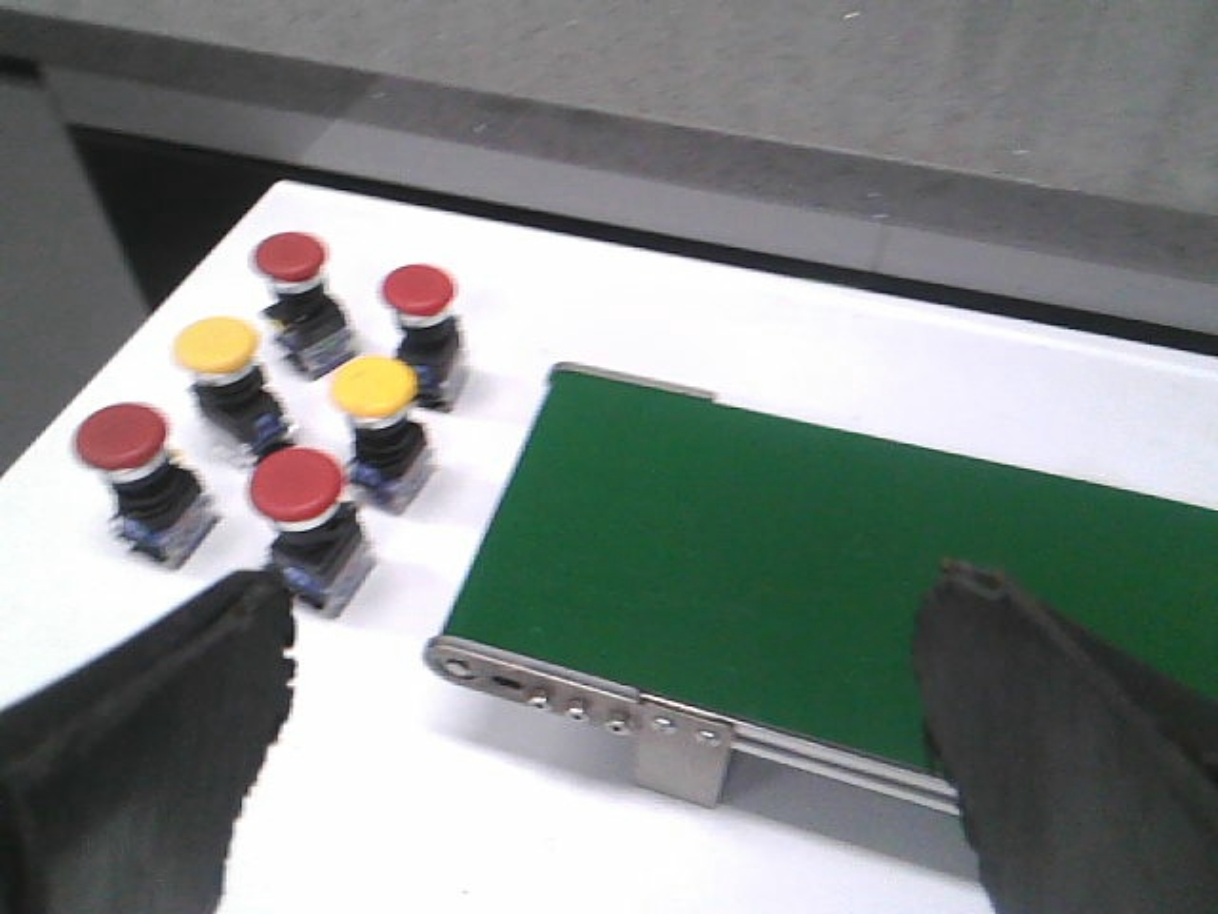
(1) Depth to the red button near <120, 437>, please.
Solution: 39.4 centimetres, roughly.
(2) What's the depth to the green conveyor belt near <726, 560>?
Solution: Close to 37.1 centimetres.
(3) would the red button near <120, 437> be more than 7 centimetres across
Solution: nope
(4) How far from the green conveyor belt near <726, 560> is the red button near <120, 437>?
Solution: Around 25.7 centimetres, point to point.
